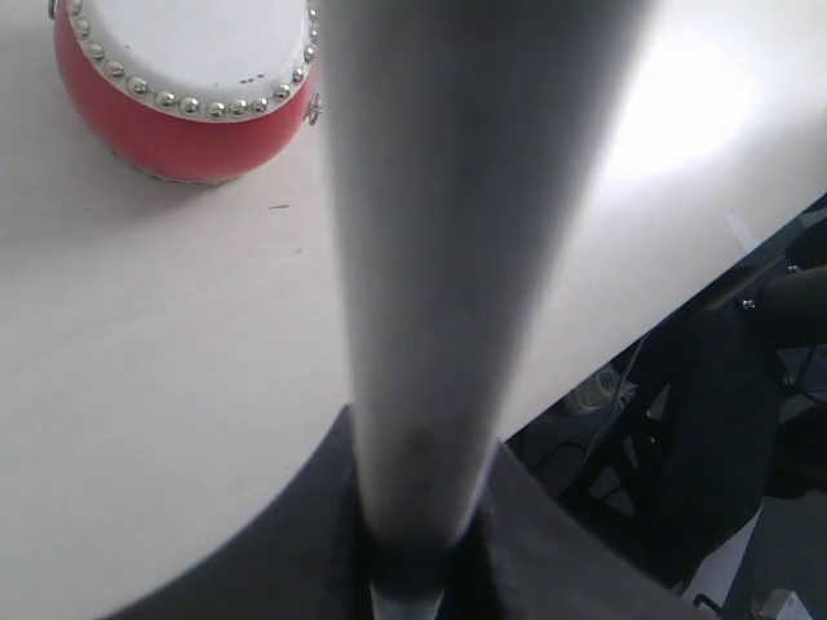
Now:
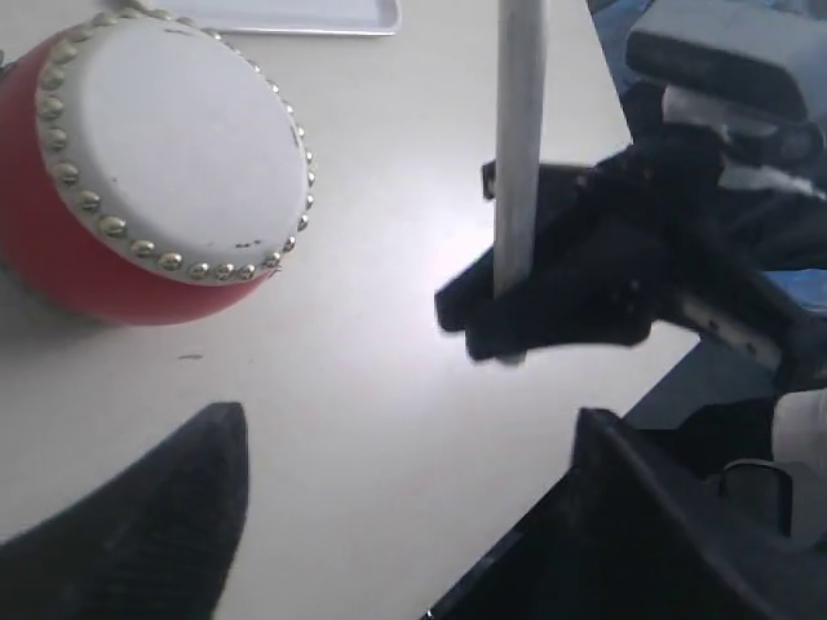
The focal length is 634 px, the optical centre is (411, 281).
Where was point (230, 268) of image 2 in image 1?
[243, 103]
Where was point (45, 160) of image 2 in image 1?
[79, 45]
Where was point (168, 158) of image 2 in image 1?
[168, 20]
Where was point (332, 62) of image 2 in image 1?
out of view
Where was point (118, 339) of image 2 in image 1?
[215, 199]
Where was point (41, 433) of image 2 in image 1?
[170, 274]
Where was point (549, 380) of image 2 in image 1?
[686, 188]
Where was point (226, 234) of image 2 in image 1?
[231, 74]
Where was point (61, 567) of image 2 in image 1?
on the gripper
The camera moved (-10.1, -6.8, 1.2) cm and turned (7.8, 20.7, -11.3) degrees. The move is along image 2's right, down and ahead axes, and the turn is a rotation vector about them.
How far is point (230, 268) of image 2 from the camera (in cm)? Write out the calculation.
In image 1: (243, 103)
Lens distortion: small
Corrected for the turn = (243, 103) rotated by (-7.8, -20.7, 11.3) degrees = (10, 114)
Parallax in x = 10 − 230 = -220 px
Pixels from centre = 10 − 411 = -401 px
Depth = (focal length × move right − pixels from centre × move ahead) ÷ parallax = (634 × (-10.1) − (-401) × 1.2) ÷ (-220) = (-6403.4 − (-481.2)) ÷ (-220) = -5922.2 ÷ (-220) = 26.9 cm
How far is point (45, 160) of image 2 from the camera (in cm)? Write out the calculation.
In image 1: (79, 45)
Lens distortion: small
Corrected for the turn = (79, 45) rotated by (-7.8, -20.7, 11.3) degrees = (-199, -14)
Parallax in x = -199 − 45 = -244 px
Pixels from centre = -199 − 411 = -610 px
Depth = (focal length × move right − pixels from centre × move ahead) ÷ parallax = (634 × (-10.1) − (-610) × 1.2) ÷ (-244) = (-6403.4 − (-732)) ÷ (-244) = -5671.4 ÷ (-244) = 23.2 cm
